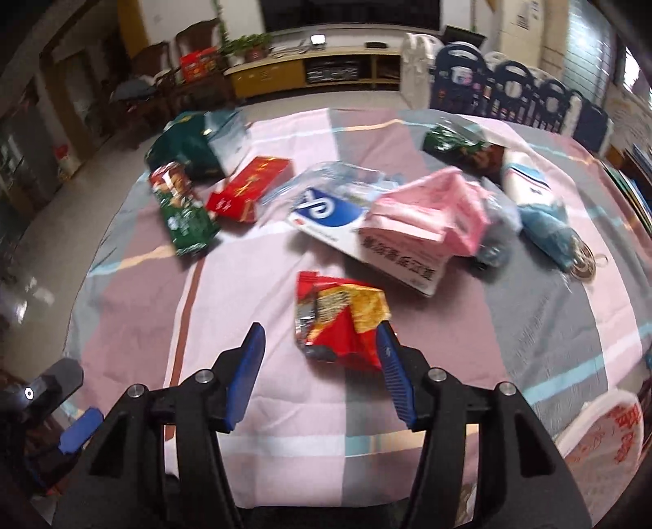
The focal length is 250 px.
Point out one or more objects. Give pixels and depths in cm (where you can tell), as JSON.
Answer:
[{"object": "red box", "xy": [248, 189], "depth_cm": 25.6}, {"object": "blue face mask", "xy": [549, 236]}, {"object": "dark green bag", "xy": [191, 142], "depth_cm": 28.1}, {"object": "green snack bag", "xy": [183, 207], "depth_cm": 24.5}, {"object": "white plastic bag", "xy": [602, 439]}, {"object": "pink wrapper", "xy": [428, 215], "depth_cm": 14.5}]

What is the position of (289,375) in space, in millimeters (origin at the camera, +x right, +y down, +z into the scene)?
(-24, 78, 161)

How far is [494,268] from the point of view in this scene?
194 millimetres

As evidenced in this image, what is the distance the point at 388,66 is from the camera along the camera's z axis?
1603 mm

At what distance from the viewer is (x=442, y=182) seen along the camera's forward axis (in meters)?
0.158

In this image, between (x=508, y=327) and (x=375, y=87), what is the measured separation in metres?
2.326

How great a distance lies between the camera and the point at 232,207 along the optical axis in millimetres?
238

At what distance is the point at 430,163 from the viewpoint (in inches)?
11.50

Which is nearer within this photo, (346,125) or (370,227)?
(370,227)

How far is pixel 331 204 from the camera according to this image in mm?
208

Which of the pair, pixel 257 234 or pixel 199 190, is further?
pixel 199 190

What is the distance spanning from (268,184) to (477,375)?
0.865 feet

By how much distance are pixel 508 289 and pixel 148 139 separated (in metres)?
3.067

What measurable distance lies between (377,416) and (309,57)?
7.394 ft

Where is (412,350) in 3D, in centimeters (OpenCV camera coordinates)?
(3.5, 3.4, 8.9)

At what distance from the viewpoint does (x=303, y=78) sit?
1670 mm

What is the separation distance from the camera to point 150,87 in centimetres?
151.3

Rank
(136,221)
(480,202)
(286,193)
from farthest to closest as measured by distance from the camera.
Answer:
(136,221)
(286,193)
(480,202)
